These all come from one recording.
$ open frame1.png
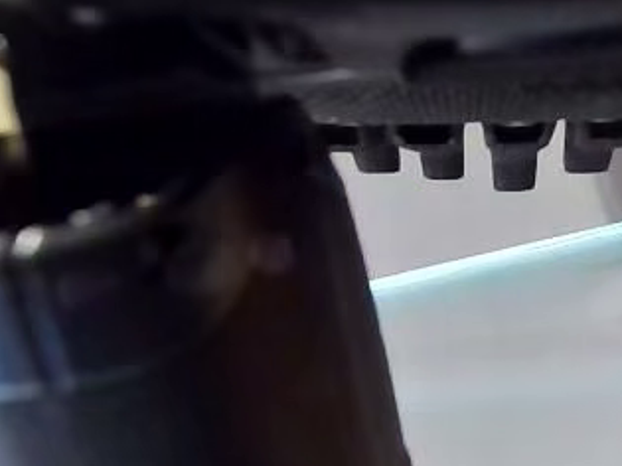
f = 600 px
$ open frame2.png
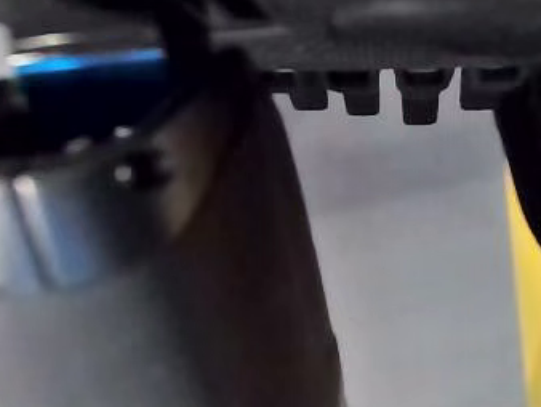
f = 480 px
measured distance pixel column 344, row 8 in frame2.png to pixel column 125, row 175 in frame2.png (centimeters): 3
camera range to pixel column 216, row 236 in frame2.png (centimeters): 6
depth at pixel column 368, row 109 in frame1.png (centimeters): 8
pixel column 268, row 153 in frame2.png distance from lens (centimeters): 7
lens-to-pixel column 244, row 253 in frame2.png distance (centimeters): 6
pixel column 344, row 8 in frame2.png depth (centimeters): 6
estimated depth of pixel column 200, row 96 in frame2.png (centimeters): 6
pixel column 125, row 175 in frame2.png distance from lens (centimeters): 5
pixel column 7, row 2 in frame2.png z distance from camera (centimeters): 6
